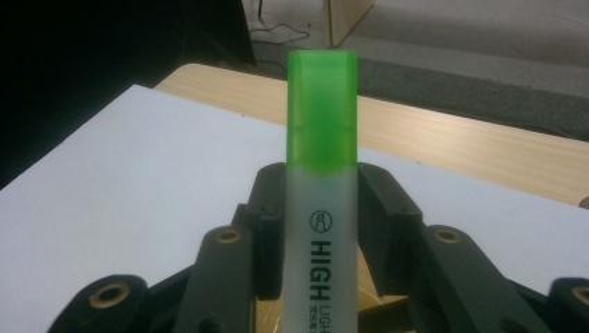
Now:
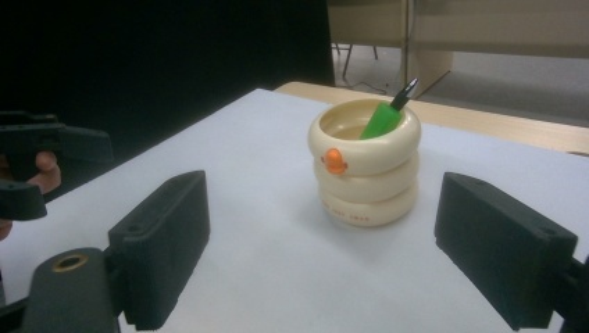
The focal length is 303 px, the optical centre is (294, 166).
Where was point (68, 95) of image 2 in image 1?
out of view
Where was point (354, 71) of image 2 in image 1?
[271, 9]
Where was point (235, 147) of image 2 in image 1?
[96, 225]
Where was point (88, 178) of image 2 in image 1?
out of view
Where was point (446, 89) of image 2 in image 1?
[372, 27]
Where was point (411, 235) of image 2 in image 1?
out of view
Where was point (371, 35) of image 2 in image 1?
out of view
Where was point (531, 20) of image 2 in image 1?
out of view
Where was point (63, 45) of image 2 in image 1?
out of view
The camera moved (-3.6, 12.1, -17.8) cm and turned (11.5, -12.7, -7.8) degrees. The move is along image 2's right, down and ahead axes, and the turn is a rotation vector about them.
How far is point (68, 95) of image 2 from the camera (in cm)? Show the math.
In image 1: out of view, so can't triangulate
Depth: about 69.9 cm
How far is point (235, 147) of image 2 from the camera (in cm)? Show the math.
In image 1: (96, 225)
Lens distortion: small
Without the rotation = (96, 225) rotated by (-11.5, 12.7, 7.8) degrees = (165, 259)
Shift in y = 259 - 147 = 112 px
Pixels from centre = 259 - 166 = 93 px
Depth = (focal length * move down - pixels from centre * move ahead) / shift = (303 * 12.1 - 93 * (-17.8)) / 112 = (3666.3 - (-1655.4)) / 112 = 5321.7 / 112 = 47.5 cm
